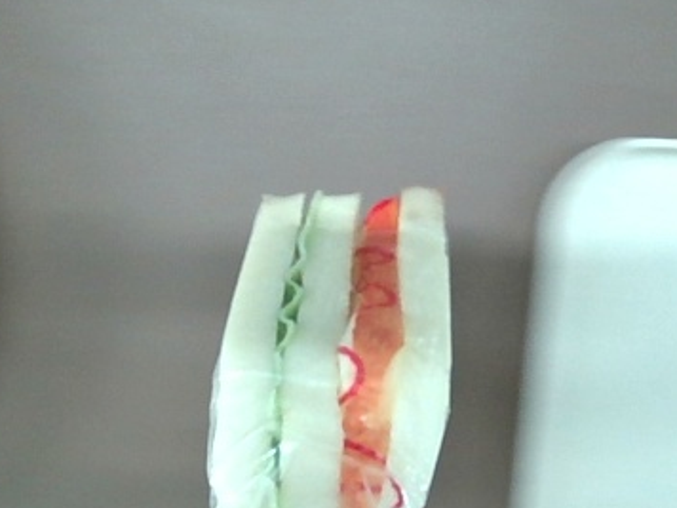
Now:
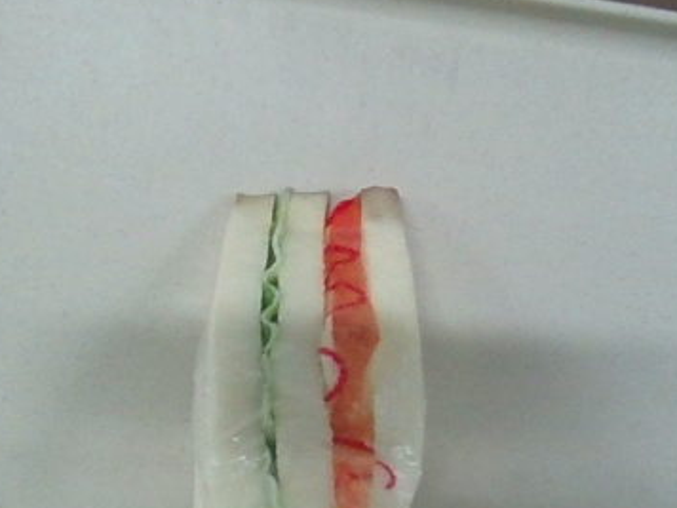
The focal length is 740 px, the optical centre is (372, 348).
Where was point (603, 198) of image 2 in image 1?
out of view
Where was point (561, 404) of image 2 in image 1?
out of view
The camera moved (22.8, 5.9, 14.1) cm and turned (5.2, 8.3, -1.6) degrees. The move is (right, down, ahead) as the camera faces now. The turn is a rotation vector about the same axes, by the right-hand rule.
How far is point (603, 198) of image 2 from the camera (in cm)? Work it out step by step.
Match in image 1: out of view, so can't triangulate
Depth ≈ 21.9 cm
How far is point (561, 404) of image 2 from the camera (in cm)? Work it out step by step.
Match in image 1: out of view, so can't triangulate
Depth ≈ 22.9 cm
